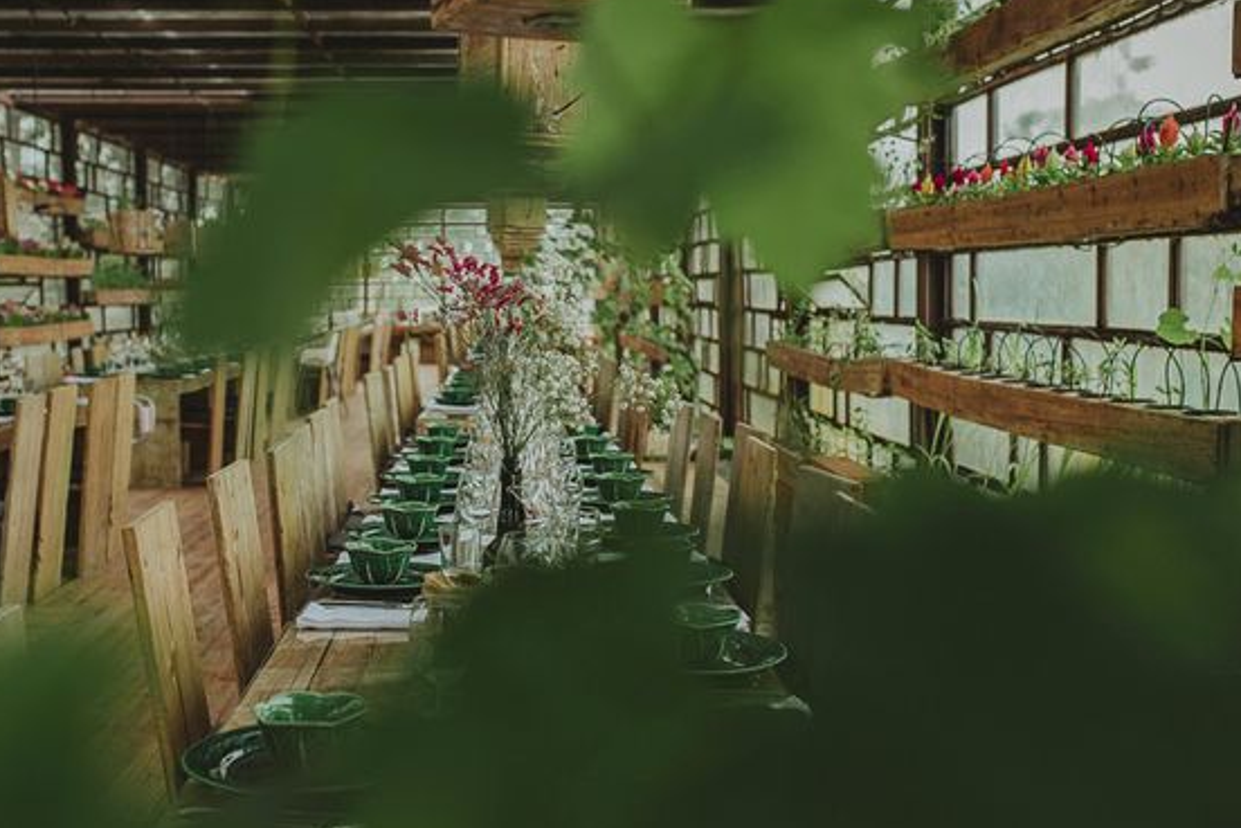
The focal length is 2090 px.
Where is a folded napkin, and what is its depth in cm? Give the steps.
Location: (354, 617)
Opposite edges: (297, 617), (410, 617)
Span in the image = 410 - 297 = 113 px
Physical span ≈ 24.9 cm
Depth = focal length × physical span / span in the image = 2090 × 24.9 / 113 = 460.5 cm
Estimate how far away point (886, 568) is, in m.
1.700
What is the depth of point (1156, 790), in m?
1.691
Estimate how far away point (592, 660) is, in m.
1.715
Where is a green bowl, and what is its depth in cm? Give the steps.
Location: (309, 723)
Opposite edges: (261, 732), (365, 712)
Span in the image = √((365 - 261)² + (732 - 712)²) = 106 px
Physical span ≈ 13.2 cm
Depth = focal length × physical span / span in the image = 2090 × 13.2 / 106 = 260.3 cm
